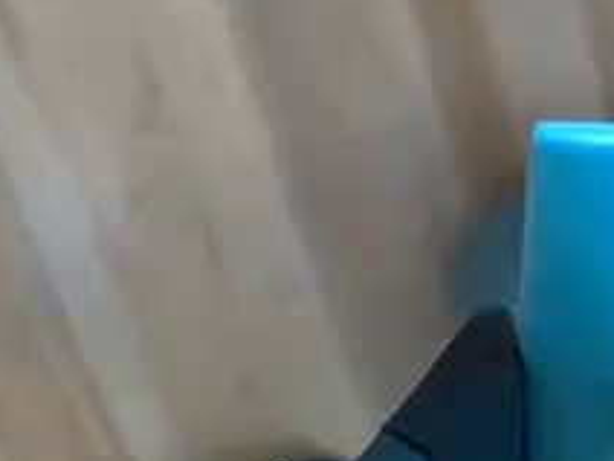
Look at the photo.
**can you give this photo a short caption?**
a bright blue object and a dark piece in front of a blurry, streaky tan surface.

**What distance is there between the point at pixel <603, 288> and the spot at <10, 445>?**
Close to 19.5 cm.

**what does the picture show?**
it's a blurry close-up of a tan and grey streaked surface, with a smooth blue object and a dark angled shape at the lower right.

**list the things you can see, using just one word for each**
surface, object, gripper

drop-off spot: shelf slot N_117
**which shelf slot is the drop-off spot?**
the drop-off spot is shelf slot N_117.

